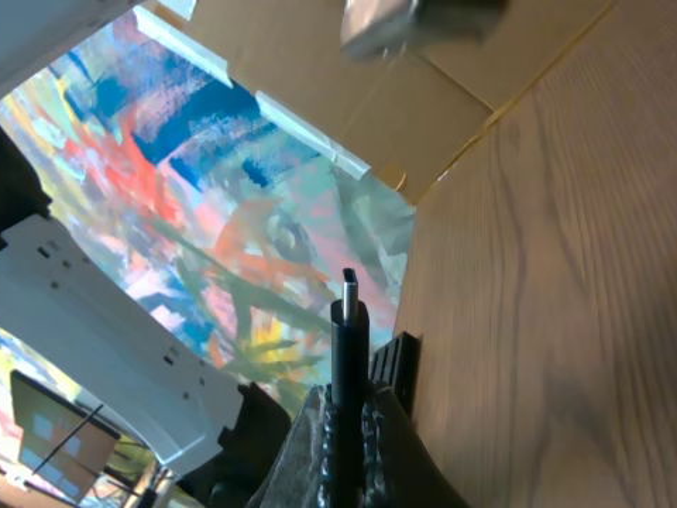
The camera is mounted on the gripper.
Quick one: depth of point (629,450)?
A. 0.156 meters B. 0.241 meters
B
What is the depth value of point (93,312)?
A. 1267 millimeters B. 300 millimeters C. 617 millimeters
B
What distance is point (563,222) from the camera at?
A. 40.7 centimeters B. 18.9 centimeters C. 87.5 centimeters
A
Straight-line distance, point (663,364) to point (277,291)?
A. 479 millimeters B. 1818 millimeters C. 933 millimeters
C
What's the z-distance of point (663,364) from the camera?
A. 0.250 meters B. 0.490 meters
A
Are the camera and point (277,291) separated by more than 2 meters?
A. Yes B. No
B
